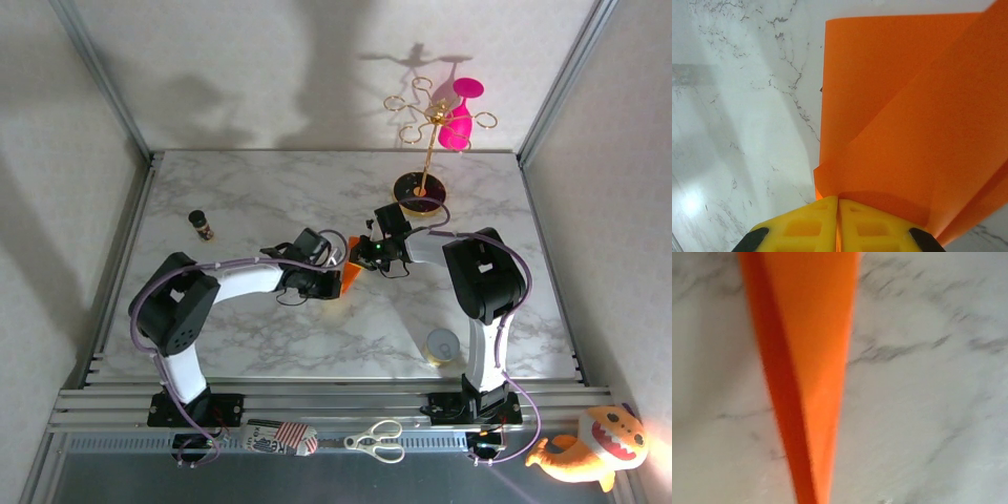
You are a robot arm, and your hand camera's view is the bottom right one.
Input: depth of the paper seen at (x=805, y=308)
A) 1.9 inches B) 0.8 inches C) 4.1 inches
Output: C)
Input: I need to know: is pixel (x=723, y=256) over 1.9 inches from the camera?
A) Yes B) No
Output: A)
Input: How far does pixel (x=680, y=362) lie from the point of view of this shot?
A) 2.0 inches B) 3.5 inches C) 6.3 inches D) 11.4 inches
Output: B)
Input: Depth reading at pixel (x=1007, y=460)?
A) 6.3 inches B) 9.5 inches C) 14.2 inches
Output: A)
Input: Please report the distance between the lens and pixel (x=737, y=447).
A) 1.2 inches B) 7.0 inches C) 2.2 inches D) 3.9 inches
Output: D)
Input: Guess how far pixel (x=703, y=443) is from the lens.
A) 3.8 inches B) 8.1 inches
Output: A)
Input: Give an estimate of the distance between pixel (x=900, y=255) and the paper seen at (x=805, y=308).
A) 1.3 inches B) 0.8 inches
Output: A)
